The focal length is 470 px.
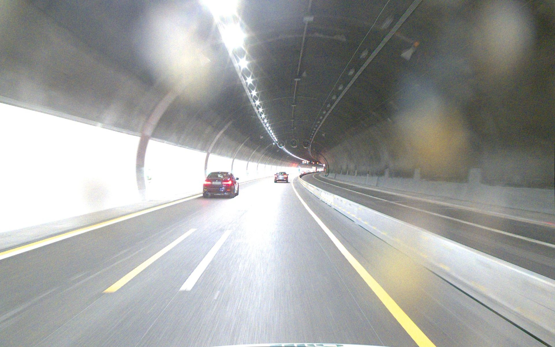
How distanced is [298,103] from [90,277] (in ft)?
140

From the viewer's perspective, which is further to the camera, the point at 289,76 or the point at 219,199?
the point at 289,76

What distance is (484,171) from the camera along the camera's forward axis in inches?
886

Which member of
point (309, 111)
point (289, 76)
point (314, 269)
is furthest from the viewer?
point (309, 111)

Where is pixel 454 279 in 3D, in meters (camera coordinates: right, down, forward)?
(2.40, 1.44, 6.49)

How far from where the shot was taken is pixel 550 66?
15103 mm

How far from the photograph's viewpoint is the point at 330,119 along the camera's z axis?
2141 inches

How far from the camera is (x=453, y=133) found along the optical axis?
2559 centimetres

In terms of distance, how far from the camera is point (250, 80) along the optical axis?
30852mm

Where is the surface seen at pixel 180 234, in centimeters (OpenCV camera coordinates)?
(-253, 151, 1157)

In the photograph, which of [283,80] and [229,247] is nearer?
[229,247]

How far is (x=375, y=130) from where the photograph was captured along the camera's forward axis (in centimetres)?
4220

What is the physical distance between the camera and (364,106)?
124ft

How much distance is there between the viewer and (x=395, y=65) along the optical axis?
2503cm

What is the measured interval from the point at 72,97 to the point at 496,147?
17.6 m

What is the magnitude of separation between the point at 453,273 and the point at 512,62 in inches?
506

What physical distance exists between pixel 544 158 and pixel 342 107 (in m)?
26.6

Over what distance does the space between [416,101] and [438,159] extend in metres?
3.89

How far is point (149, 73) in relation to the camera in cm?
1888

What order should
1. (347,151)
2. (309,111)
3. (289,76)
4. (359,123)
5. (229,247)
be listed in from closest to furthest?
(229,247), (289,76), (359,123), (309,111), (347,151)

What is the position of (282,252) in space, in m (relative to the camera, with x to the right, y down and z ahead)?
(0.02, 1.50, 9.04)

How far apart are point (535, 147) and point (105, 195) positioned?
1681cm
